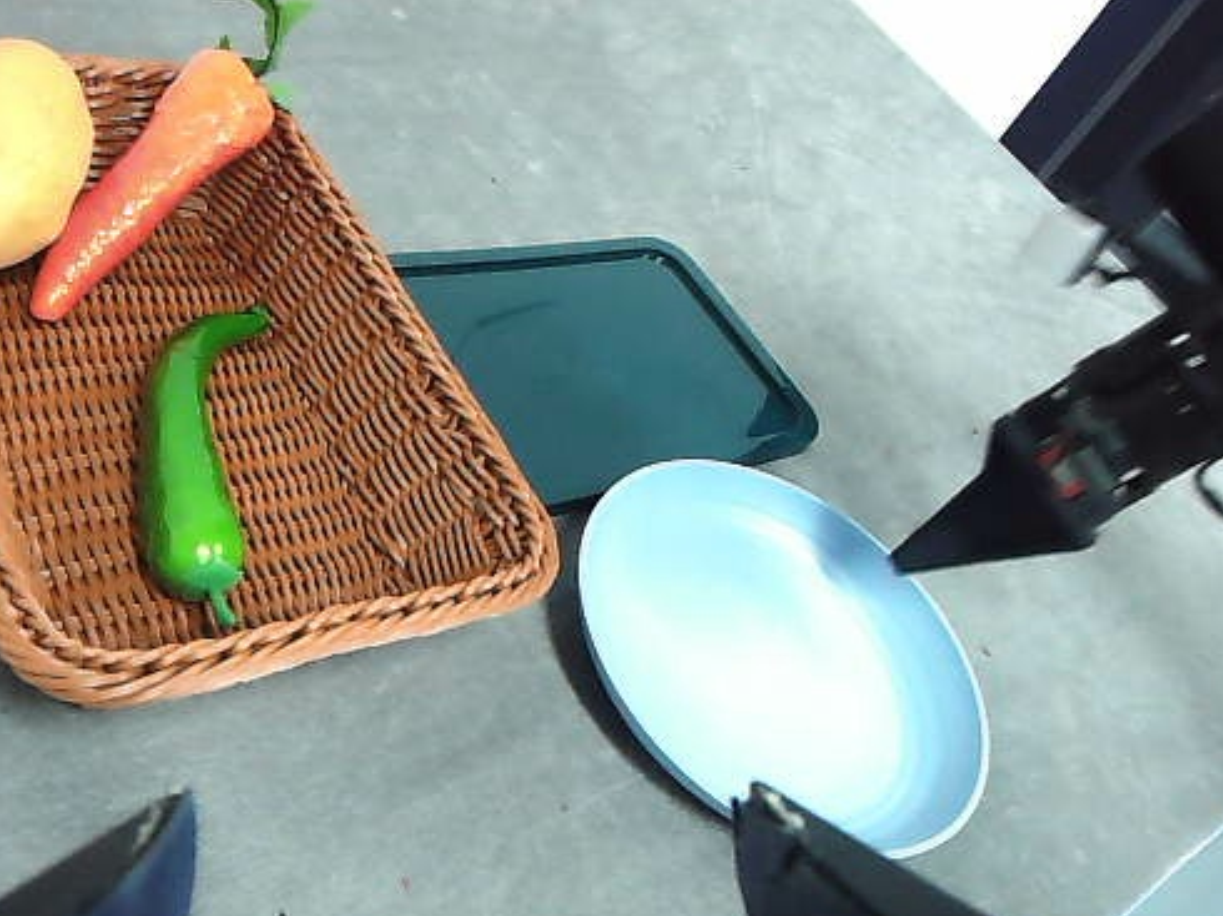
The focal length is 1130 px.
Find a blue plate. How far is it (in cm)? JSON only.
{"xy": [777, 650], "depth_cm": 51.2}
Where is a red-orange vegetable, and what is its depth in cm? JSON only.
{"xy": [146, 178], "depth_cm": 44.9}
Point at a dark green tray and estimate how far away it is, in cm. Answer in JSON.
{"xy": [592, 343], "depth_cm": 59.4}
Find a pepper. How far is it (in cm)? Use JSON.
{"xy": [185, 462], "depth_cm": 38.9}
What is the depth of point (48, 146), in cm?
41.0
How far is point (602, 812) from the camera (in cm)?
42.4
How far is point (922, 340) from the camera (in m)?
0.735
